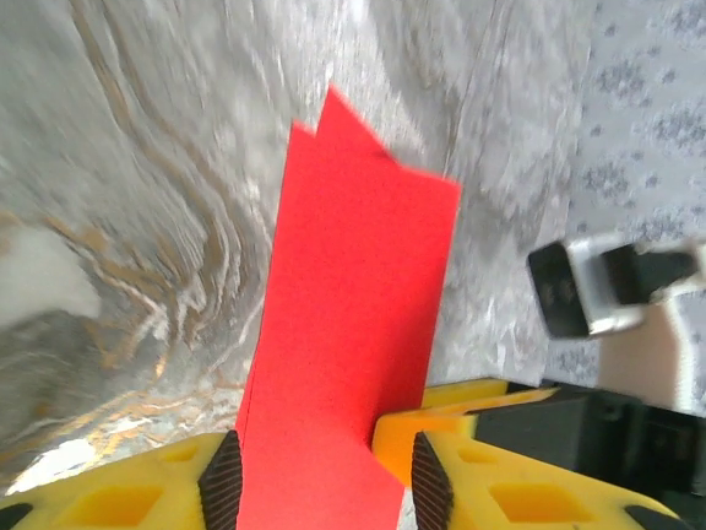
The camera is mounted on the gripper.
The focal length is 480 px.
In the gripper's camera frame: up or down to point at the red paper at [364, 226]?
up
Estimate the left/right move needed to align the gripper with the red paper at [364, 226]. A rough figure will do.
13 millimetres to the right
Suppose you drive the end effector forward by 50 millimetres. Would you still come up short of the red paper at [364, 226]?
yes
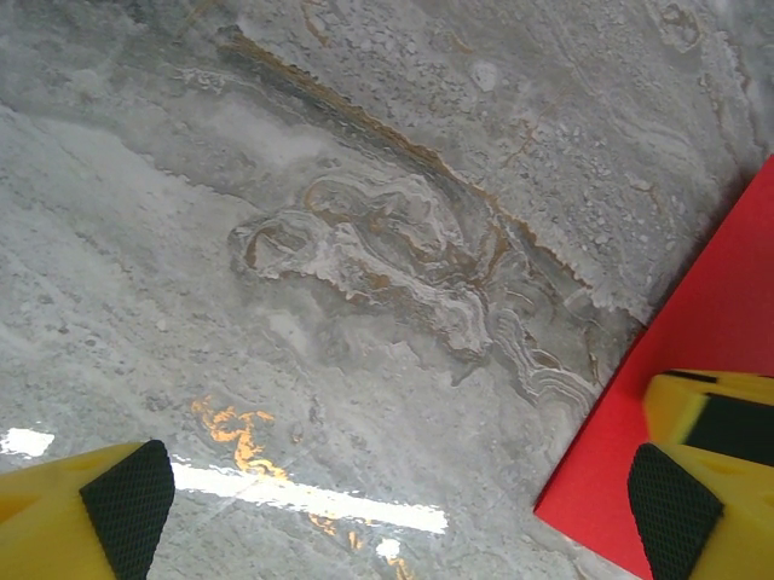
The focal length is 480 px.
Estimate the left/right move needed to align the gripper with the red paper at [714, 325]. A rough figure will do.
149 millimetres to the right
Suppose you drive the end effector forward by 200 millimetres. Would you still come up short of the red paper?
no
